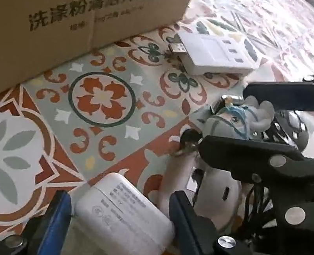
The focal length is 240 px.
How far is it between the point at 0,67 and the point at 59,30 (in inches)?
1.89

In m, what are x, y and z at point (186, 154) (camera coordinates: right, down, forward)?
(0.019, 0.017, 0.151)

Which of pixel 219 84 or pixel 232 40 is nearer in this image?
pixel 219 84

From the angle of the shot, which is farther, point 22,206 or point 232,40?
point 232,40

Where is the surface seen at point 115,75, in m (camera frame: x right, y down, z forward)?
(-0.034, -0.044, 0.196)

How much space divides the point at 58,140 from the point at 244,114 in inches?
4.70

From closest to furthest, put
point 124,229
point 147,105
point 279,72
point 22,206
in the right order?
point 124,229 → point 22,206 → point 147,105 → point 279,72

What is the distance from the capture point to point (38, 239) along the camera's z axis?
0.07m

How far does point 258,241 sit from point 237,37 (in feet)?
0.82

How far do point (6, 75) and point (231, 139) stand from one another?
14.9cm

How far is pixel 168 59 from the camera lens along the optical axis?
22.4 centimetres

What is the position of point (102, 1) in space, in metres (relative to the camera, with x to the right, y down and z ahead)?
(-0.036, -0.092, 0.154)

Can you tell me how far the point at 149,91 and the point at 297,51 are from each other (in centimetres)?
29.9

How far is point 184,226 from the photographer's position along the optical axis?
0.302 feet

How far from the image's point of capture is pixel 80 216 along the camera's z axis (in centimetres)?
9.4

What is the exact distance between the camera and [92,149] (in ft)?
0.51

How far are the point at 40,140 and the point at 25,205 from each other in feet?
0.15

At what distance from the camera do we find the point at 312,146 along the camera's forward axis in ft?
0.75

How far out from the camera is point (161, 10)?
0.22m

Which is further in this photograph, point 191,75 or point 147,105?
point 191,75

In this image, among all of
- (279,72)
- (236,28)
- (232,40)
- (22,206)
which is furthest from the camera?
(236,28)

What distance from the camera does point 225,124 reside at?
4.95 inches

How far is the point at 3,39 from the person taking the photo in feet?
0.38
